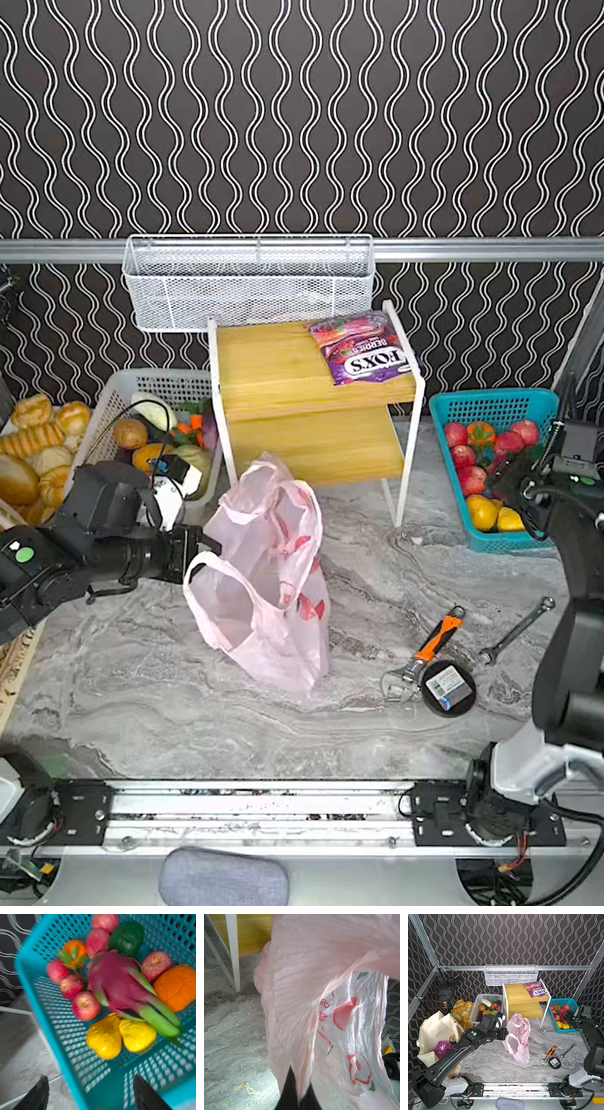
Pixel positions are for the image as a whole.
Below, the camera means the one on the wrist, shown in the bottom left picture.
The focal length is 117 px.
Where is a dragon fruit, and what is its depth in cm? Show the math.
Position in the image: (116, 985)
Endpoints: (115, 1012), (151, 986)
Apparent size = √((151 - 115)² + (1012 - 986)²) = 44 px
Physical size ≈ 6.6 cm
Distance = focal length · physical size / apparent size = 117 · 6.6 / 44 = 17.5 cm
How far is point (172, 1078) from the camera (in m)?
0.134
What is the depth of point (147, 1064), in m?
0.190
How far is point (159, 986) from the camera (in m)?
0.180
